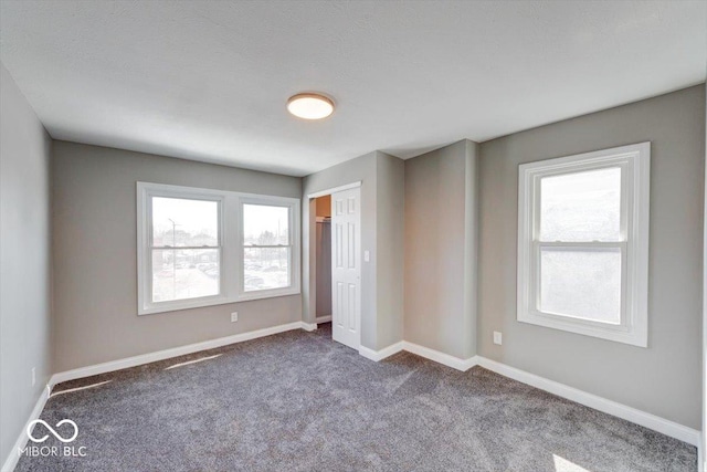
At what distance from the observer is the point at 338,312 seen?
4.18 m

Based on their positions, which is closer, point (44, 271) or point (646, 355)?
point (646, 355)

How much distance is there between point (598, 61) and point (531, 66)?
358 mm

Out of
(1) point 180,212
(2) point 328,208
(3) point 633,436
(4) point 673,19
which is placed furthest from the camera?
(2) point 328,208

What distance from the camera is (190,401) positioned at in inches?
104

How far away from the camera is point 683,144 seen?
2.13 m

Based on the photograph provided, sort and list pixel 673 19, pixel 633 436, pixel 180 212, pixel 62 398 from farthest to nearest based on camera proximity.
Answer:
1. pixel 180 212
2. pixel 62 398
3. pixel 633 436
4. pixel 673 19

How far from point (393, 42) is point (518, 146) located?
193 centimetres

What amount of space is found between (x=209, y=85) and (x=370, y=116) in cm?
121

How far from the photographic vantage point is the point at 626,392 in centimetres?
234

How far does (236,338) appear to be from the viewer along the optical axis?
164 inches

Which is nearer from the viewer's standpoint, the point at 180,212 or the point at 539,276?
the point at 539,276

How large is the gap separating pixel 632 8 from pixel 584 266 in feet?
6.19

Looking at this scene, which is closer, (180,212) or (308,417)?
(308,417)

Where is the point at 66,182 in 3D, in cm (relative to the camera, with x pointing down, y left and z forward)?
(-53, 285, 310)

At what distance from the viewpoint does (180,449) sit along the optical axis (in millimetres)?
2041

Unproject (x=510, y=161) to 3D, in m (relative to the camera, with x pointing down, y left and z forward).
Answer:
(-0.72, -1.53, 3.04)

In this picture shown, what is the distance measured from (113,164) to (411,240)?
342 cm

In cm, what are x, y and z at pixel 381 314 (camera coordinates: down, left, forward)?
(91, -33, 361)

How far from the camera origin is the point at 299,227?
4.86 metres

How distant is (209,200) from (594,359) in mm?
4362

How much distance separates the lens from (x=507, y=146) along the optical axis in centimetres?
306

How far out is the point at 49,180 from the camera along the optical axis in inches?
114
